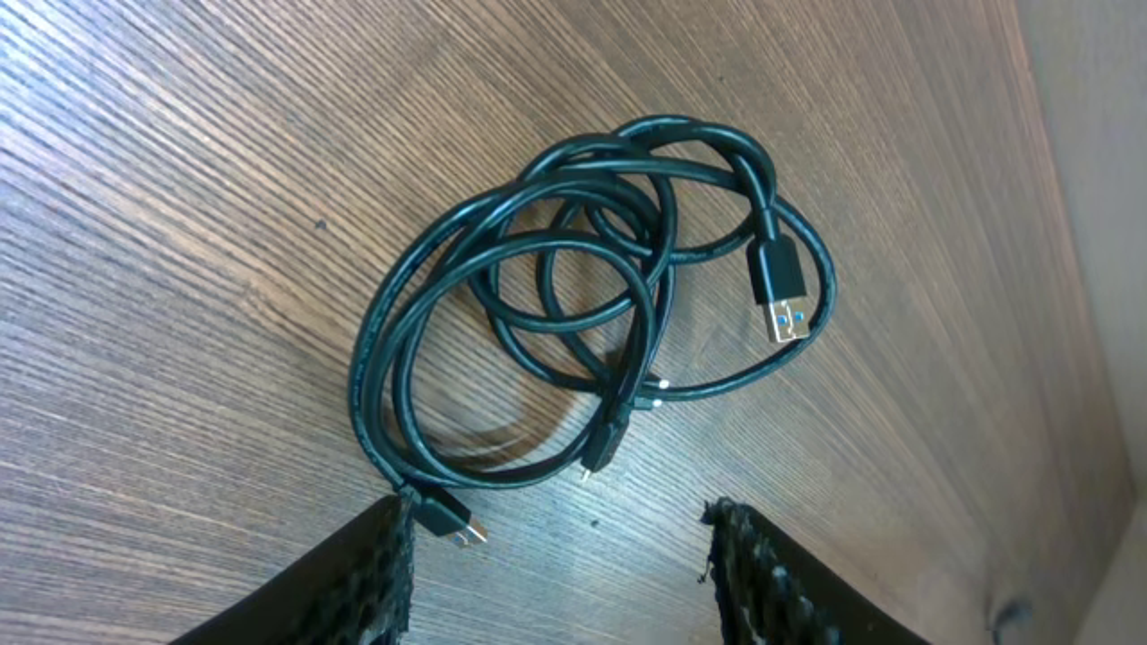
Query: From the image, estimate how long the small plug located at x=775, y=260 really is.
(A) 0.046m (B) 0.071m (C) 0.108m (D) 0.030m
Result: (D) 0.030m
Query: Looking at the picture, what's the actual width of the small plug located at x=775, y=260 (meters)?
Result: 0.016m
